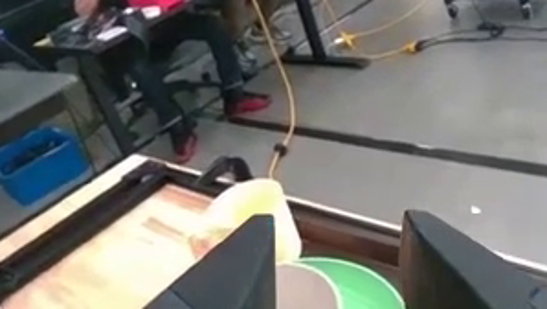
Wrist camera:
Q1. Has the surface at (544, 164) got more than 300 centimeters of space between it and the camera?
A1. no

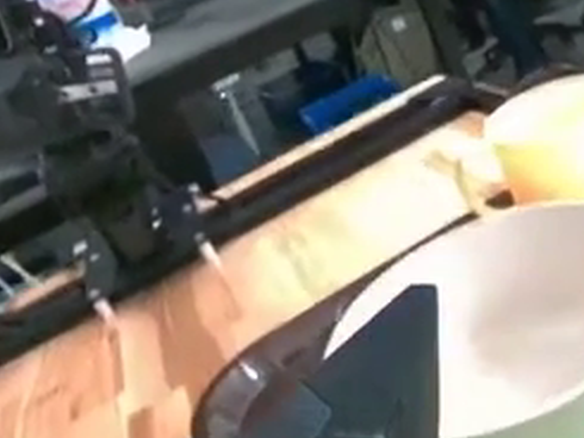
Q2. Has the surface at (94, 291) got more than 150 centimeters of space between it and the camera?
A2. no

